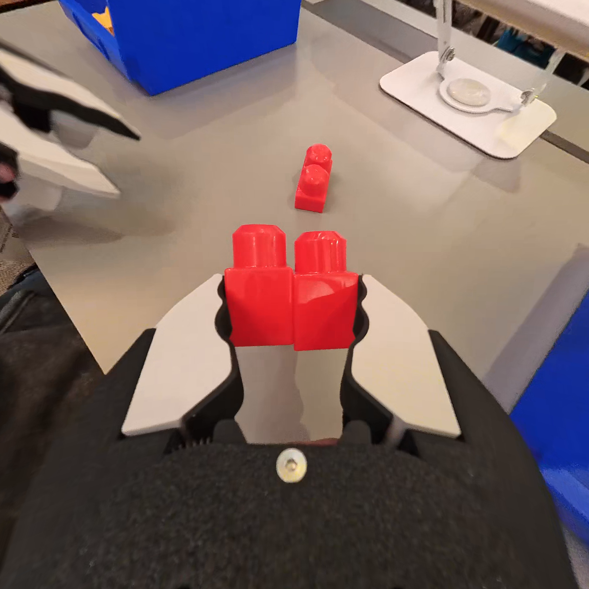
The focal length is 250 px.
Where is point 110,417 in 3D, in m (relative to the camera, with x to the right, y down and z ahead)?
(-0.045, 0.030, 0.061)

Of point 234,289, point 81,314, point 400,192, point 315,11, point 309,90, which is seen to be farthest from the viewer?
point 315,11

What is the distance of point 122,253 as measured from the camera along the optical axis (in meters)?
0.241

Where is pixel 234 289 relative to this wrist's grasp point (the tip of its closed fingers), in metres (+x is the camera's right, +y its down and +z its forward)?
(-0.027, 0.007, -0.027)

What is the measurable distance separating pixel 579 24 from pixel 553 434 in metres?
0.317

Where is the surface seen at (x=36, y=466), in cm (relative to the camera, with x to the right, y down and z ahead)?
(-23.5, 15.7, 22.5)

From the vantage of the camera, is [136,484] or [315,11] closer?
[136,484]

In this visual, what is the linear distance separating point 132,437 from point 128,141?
1.215 feet

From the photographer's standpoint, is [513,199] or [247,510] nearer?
[247,510]

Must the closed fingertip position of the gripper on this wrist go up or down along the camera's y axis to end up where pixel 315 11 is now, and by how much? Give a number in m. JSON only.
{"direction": "up", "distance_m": 0.527}

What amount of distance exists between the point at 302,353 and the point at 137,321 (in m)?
0.145

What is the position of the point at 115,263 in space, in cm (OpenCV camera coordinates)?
(-17.1, -3.0, 23.6)

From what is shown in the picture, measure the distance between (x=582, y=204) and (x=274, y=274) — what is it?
1.342 ft

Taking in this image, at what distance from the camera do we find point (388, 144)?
32.4 centimetres

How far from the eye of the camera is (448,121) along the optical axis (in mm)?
343

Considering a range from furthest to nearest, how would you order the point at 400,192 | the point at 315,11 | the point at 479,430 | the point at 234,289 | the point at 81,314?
the point at 315,11, the point at 400,192, the point at 81,314, the point at 234,289, the point at 479,430

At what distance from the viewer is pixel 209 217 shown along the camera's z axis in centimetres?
26.3

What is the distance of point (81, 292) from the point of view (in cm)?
22.2

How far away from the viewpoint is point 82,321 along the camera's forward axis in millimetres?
211

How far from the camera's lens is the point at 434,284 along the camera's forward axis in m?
0.243

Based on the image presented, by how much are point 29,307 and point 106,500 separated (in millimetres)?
399

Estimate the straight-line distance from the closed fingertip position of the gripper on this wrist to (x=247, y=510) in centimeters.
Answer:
11.1

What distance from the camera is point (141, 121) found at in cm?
31.9

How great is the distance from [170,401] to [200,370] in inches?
0.44

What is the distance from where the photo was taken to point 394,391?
0.222ft

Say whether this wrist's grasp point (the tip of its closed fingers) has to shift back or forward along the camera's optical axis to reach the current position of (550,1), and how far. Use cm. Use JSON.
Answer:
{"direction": "forward", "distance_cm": 6.2}

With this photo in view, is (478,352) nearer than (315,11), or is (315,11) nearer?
(478,352)
